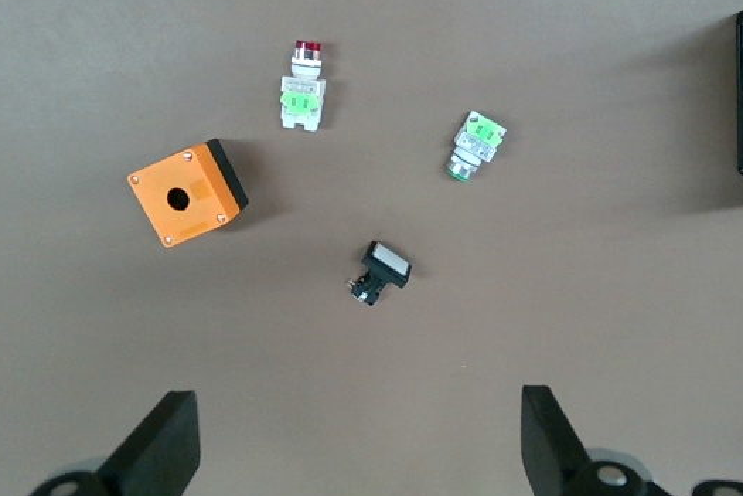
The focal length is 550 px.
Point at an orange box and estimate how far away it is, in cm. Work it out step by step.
Location: (190, 193)
Edges: (146, 212), (234, 174)
Apparent size = sqrt((234 - 146)^2 + (212 - 174)^2) = 96 px
Actual size: about 8.9 cm
Distance = focal length * actual size / apparent size = 550 * 8.9 / 96 = 51.0 cm
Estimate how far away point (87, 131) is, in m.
0.56
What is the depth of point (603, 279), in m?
0.57
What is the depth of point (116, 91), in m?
0.55
